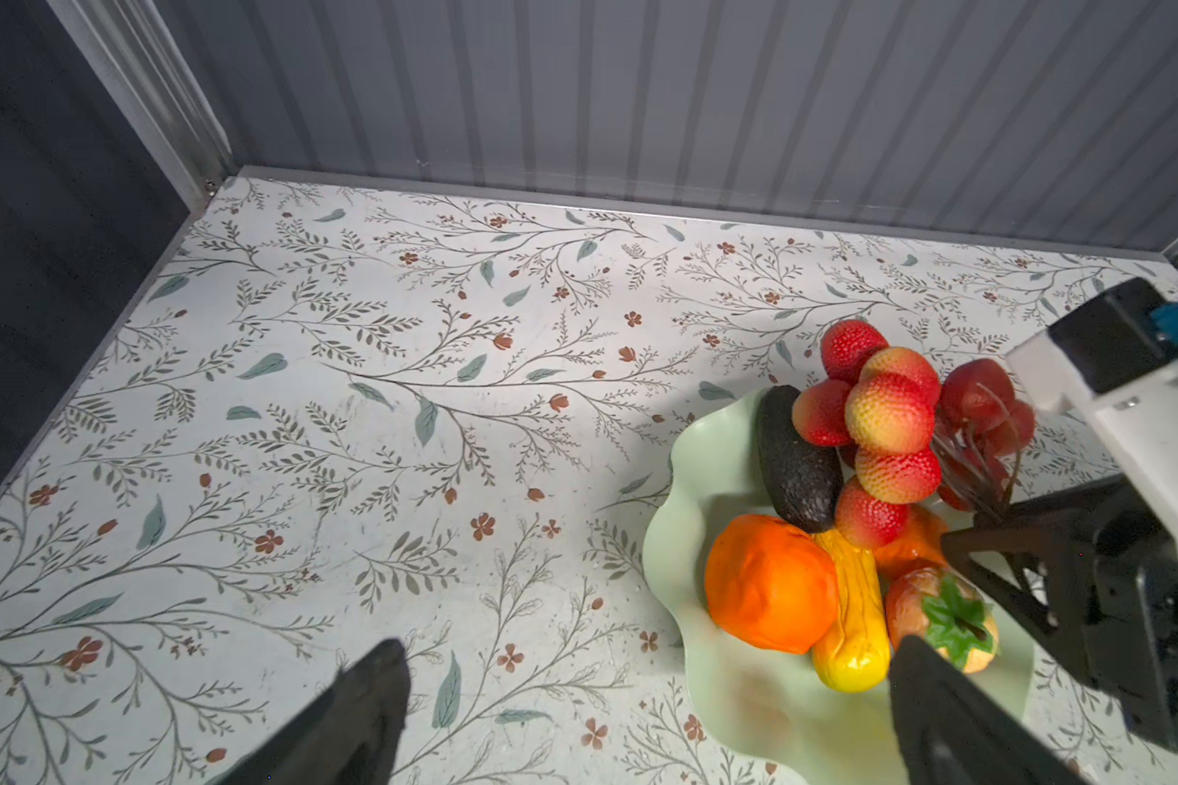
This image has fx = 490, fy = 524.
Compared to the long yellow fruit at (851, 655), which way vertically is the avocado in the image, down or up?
up

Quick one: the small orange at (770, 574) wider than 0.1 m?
no

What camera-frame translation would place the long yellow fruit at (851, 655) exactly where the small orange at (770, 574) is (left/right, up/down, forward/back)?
left by 0.049 m / up by 0.046 m / back by 0.010 m

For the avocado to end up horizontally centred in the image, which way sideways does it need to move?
left

